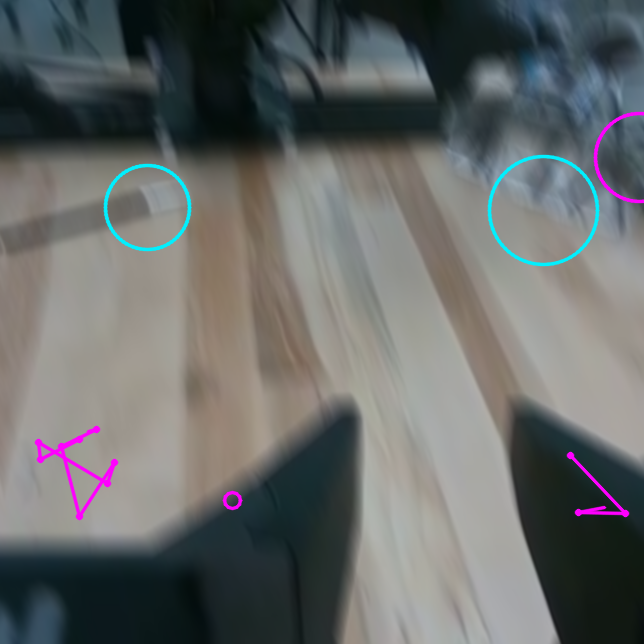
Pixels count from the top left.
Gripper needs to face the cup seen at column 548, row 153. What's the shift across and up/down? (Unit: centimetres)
It needs 13.4 cm right and 1.9 cm up.
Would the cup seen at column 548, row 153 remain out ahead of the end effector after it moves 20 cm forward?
yes
